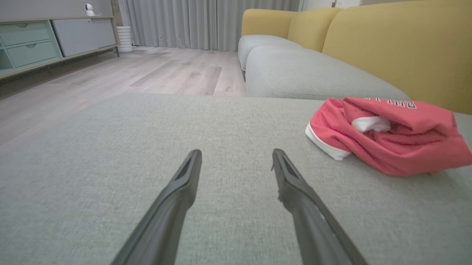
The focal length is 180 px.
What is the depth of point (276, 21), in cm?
240.7
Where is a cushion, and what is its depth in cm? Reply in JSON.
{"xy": [289, 73], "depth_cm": 69.0}
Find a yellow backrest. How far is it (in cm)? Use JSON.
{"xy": [403, 39], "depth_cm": 72.6}
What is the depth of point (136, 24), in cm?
315.1
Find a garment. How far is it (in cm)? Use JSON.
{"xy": [400, 134], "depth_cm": 19.5}
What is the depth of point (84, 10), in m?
2.082
